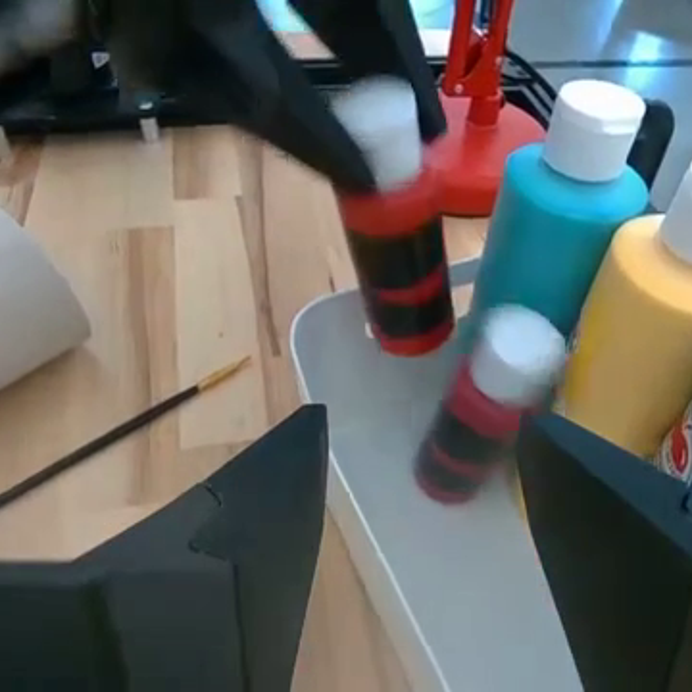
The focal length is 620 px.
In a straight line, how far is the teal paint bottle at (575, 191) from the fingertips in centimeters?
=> Close to 13.3 cm.
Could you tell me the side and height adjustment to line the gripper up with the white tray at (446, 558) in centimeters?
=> Jog 1.9 cm to the right and 11.8 cm down.
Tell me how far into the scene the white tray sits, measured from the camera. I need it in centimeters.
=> The white tray sits about 26.0 cm away.
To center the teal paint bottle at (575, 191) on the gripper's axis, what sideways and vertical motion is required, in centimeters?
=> The alignment correction needed for the teal paint bottle at (575, 191) in the end effector's frame is 5.6 cm to the right and 3.2 cm up.
